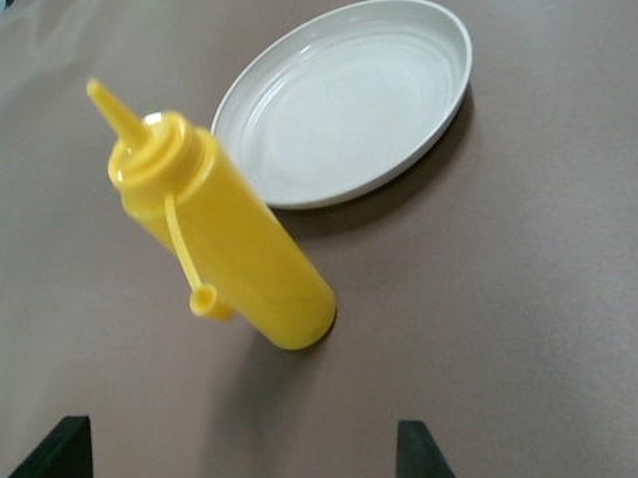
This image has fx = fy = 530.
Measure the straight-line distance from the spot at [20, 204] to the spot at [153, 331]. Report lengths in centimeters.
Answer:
I get 27.8 centimeters.
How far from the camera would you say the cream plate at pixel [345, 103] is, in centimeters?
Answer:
Roughly 39.4 centimeters.
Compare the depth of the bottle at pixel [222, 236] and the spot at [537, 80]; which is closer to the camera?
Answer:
The bottle at pixel [222, 236].
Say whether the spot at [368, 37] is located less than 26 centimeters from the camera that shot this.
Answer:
No
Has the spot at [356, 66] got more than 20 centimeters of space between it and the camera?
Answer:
Yes
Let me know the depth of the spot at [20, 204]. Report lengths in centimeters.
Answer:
The camera is 52.2 centimeters from the spot at [20, 204].
